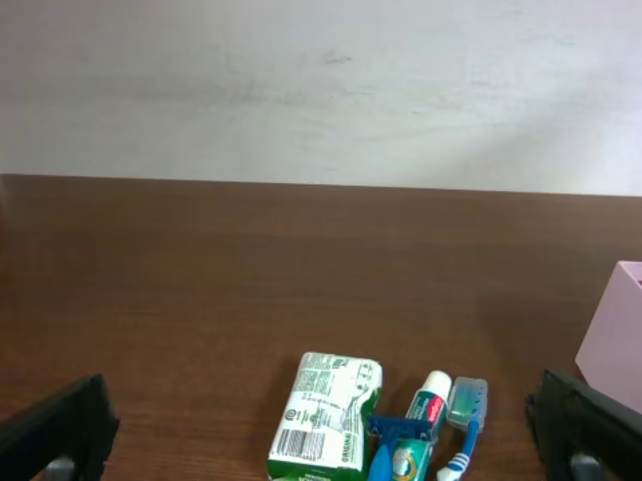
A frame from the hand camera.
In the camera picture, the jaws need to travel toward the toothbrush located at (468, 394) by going down.
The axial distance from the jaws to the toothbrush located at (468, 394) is 0.143m.
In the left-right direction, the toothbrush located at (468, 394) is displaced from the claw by 0.096m right.
